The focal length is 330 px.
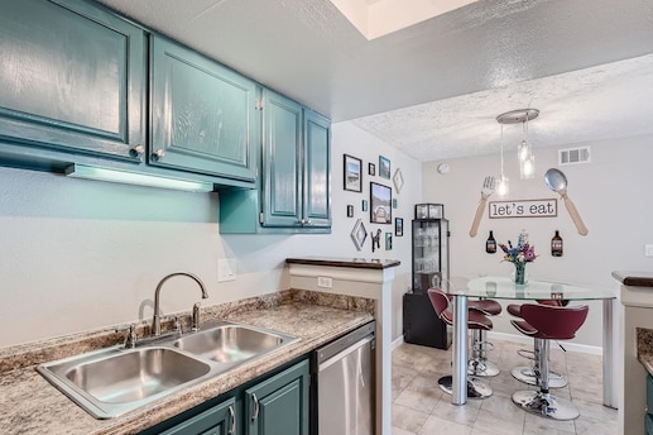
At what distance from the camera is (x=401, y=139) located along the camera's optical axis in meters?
3.96

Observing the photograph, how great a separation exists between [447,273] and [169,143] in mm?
4231

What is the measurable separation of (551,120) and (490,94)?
1110 millimetres

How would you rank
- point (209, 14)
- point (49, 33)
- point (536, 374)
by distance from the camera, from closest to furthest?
point (49, 33) < point (209, 14) < point (536, 374)

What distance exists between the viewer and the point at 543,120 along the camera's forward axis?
3360mm

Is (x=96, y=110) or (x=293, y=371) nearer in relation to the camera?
(x=96, y=110)

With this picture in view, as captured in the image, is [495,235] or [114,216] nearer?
[114,216]

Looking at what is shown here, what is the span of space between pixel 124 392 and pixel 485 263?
14.5 ft

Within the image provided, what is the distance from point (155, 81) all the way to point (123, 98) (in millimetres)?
166

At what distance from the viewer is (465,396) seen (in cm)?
275

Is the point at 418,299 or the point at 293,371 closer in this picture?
the point at 293,371

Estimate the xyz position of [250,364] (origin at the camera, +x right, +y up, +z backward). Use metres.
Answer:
(-0.29, -0.56, -1.22)

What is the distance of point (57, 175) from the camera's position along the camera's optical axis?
130cm

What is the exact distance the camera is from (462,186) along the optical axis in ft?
15.6

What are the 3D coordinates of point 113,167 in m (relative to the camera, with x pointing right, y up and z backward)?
(-0.79, 0.18, -1.22)

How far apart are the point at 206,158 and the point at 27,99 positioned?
64cm

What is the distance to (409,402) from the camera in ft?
8.96

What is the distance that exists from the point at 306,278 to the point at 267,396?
3.57ft

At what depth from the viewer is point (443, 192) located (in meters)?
4.90

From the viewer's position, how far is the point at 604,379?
2.81 metres

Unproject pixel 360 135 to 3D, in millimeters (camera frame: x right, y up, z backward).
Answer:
(348, 841, -3564)

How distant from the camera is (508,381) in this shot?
318 centimetres

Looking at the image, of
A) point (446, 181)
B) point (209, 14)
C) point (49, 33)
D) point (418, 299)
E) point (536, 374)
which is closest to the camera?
point (49, 33)
